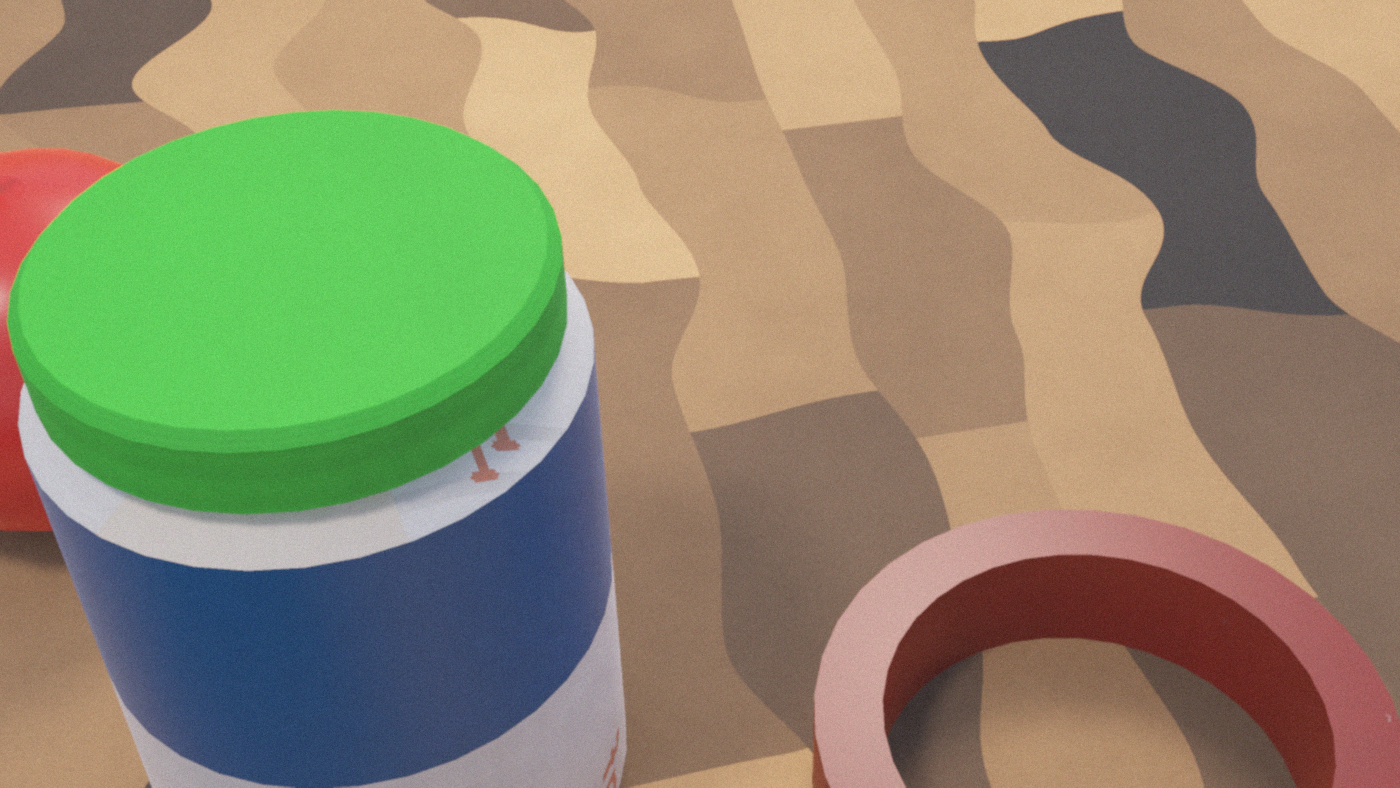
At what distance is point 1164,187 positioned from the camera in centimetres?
46.0

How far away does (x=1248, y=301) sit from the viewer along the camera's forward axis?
42.4 cm

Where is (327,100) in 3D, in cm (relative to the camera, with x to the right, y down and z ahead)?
(-10.5, -8.3, 50.0)

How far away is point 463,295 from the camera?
0.241 metres

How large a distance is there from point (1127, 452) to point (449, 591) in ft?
0.629

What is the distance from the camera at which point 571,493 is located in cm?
25.8

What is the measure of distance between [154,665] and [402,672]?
0.118 ft

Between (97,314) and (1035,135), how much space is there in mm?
300

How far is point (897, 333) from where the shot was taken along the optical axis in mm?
418

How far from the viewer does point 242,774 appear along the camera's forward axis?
26.4cm

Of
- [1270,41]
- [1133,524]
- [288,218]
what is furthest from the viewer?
[1270,41]

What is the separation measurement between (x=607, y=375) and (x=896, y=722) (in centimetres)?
11.6

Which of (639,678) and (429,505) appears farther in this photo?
(639,678)

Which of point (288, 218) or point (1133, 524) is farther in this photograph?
point (1133, 524)

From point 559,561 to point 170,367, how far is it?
63mm

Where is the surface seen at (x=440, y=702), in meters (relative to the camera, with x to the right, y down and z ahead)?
(-0.038, 0.045, 0.257)

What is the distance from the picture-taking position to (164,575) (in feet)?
0.773

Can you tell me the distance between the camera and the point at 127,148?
1.590ft

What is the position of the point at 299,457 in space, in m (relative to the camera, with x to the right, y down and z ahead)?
(-0.050, 0.008, 0.224)

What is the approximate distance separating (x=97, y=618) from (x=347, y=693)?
1.59 inches

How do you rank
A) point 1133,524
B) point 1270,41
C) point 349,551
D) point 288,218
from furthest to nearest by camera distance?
point 1270,41 → point 1133,524 → point 288,218 → point 349,551

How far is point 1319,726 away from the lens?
0.308 m

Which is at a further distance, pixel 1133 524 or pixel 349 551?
pixel 1133 524
